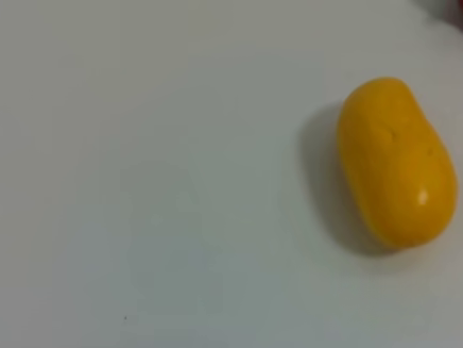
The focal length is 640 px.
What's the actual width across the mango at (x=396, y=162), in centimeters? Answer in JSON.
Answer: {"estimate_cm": 5.9}
